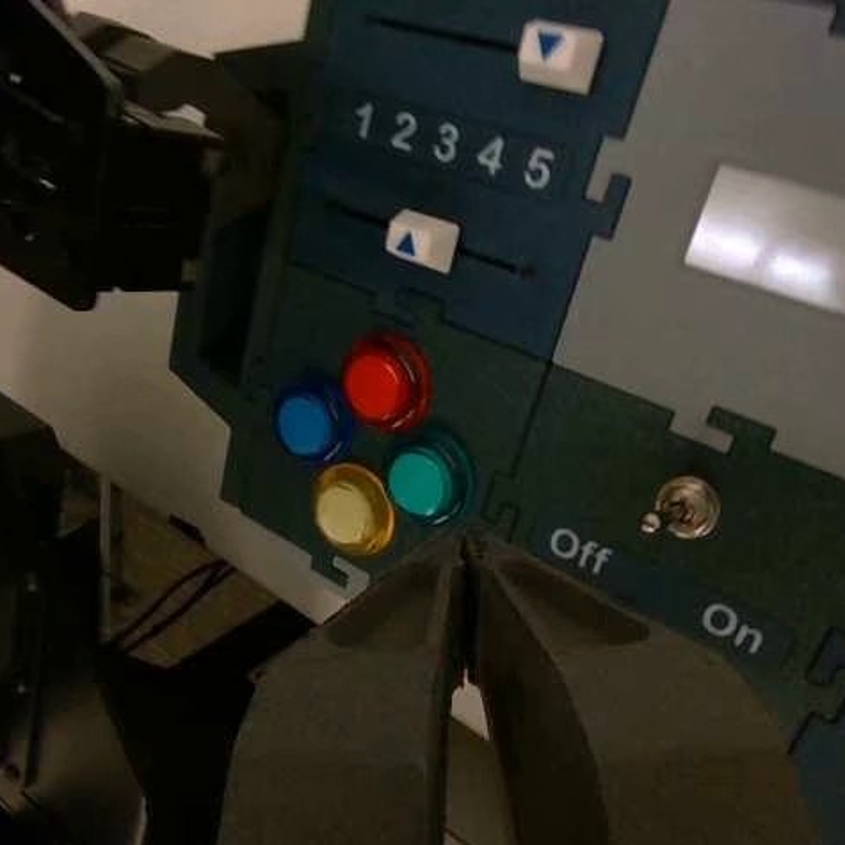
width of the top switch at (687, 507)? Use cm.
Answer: 1.7 centimeters
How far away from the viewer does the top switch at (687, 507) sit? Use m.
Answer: 0.203 meters
